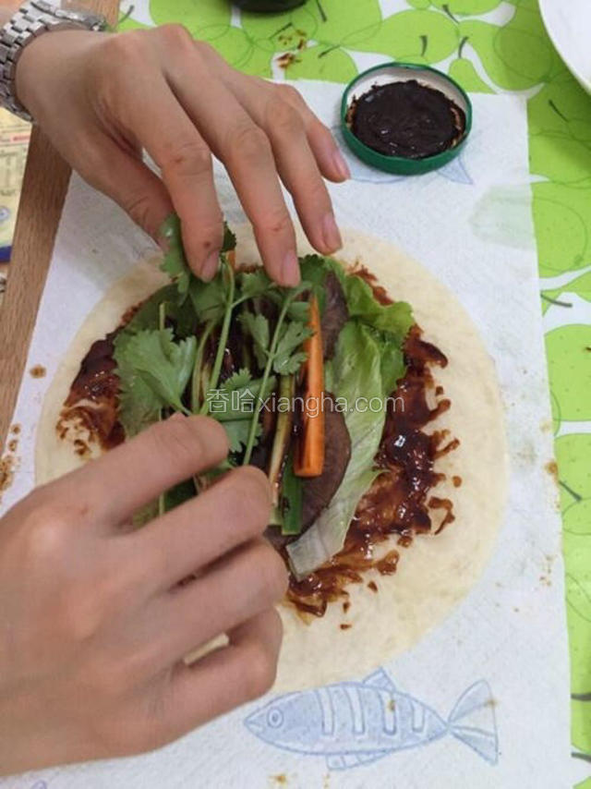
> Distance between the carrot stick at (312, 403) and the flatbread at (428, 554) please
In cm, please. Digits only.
8.5
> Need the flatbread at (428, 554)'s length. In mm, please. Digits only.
208
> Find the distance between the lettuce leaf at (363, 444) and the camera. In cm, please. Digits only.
52.4
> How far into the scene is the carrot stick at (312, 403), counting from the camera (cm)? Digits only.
50.6
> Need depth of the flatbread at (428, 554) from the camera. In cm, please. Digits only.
51.6
